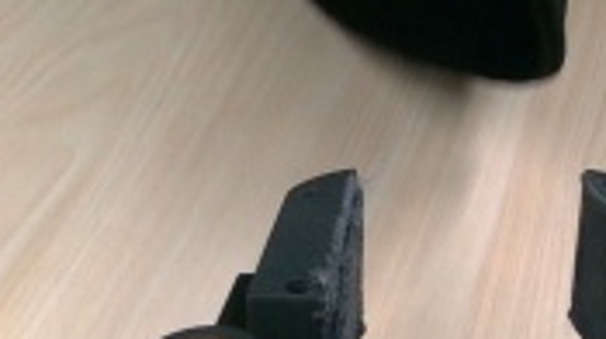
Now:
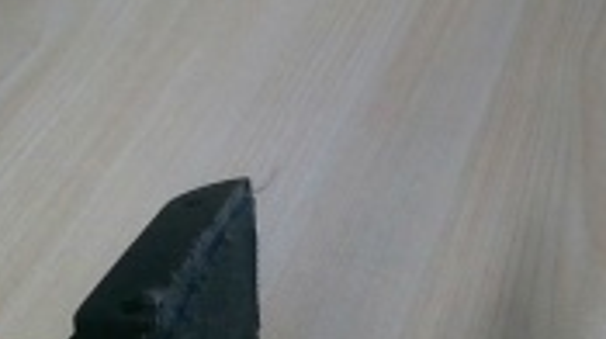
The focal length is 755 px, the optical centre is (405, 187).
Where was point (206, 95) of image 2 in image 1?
[233, 211]
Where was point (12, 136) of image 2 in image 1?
[53, 258]
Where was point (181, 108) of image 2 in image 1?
[211, 226]
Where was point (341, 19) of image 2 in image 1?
[356, 130]
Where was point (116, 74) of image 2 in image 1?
[147, 191]
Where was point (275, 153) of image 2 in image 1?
hidden
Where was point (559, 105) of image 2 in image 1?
[563, 215]
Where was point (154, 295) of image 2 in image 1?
on the gripper
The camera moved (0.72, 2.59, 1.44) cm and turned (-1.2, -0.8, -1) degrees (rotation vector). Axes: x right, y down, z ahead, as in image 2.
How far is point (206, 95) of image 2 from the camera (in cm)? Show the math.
In image 1: (233, 211)
Lens distortion: small
Without the rotation = (233, 211) rotated by (1.2, 0.8, 1) degrees = (244, 192)
Shift in y = 192 - 95 = 97 px
Pixels from centre = 192 - 187 = 5 px
Depth = (focal length * move down - pixels from centre * move ahead) / shift = (755 * 2.59 - 5 * 1.44) / 97 = (1955.45 - 7.2) / 97 = 1948.25 / 97 = 20.1 cm
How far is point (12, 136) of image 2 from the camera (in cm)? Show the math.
In image 1: (53, 258)
Lens distortion: small
Without the rotation = (53, 258) rotated by (1.2, 0.8, 1) degrees = (65, 236)
Shift in y = 236 - 136 = 100 px
Pixels from centre = 236 - 187 = 49 px
Depth = (focal length * move down - pixels from centre * move ahead) / shift = (755 * 2.59 - 49 * 1.44) / 100 = (1955.45 - 70.56) / 100 = 1884.89 / 100 = 18.8 cm
